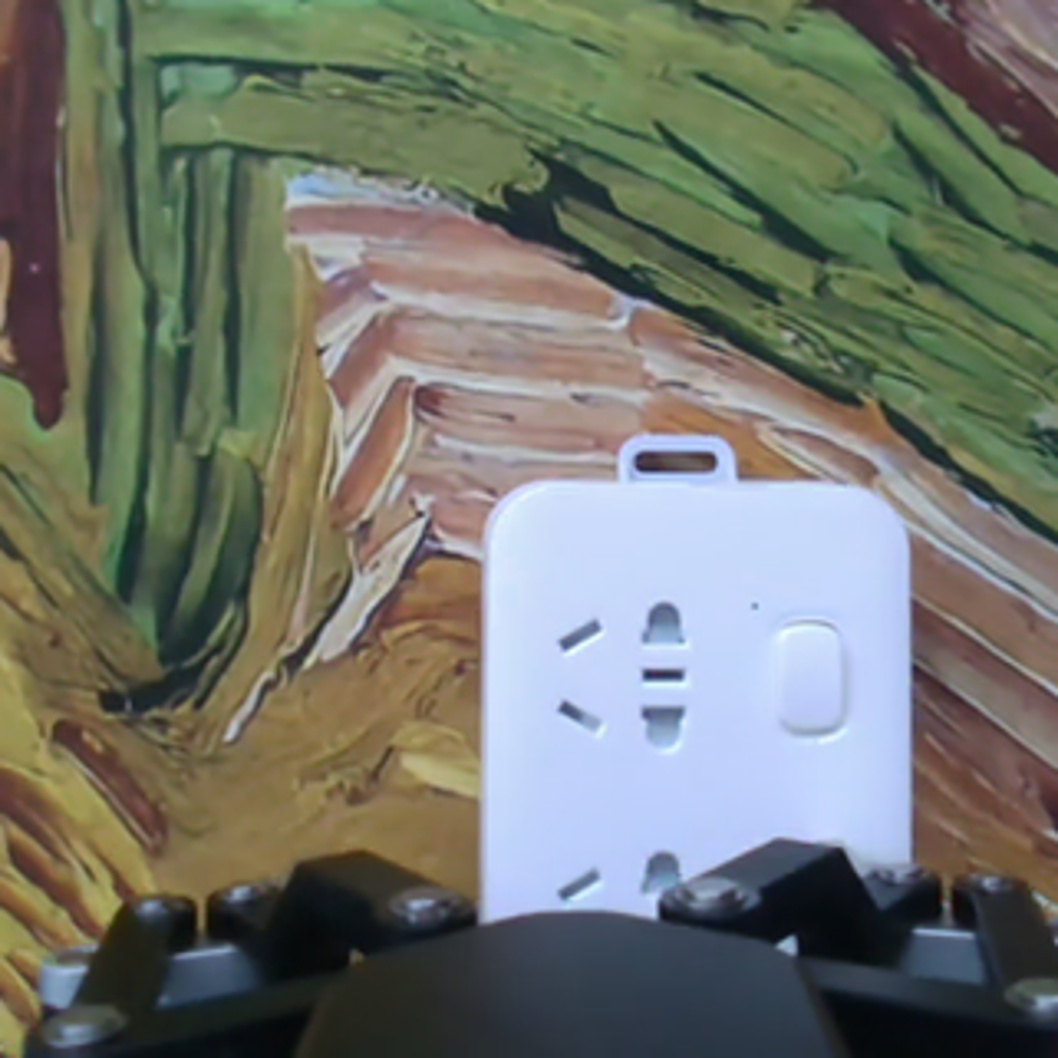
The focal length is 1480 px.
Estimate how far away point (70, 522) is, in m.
0.266
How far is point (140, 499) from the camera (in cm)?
26.7
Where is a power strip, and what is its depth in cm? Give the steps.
Position in the image: (697, 594)
Opposite edges: (486, 680), (908, 674)
Span in the image = √((908 − 486)² + (680 − 674)²) = 422 px
Real span ≈ 7.1 cm
Distance = focal length × real span / span in the image = 1480 × 7.1 / 422 = 24.9 cm
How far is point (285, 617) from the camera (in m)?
0.270
